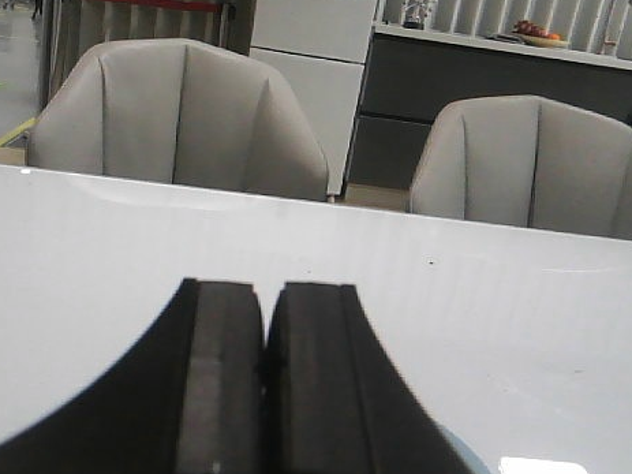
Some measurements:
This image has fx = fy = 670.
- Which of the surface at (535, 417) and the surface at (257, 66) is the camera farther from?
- the surface at (257, 66)
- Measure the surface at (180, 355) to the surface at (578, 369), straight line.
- 567 mm
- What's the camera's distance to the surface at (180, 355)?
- 93 mm
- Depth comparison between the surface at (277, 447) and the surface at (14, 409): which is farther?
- the surface at (14, 409)
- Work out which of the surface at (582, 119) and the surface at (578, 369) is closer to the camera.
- the surface at (578, 369)
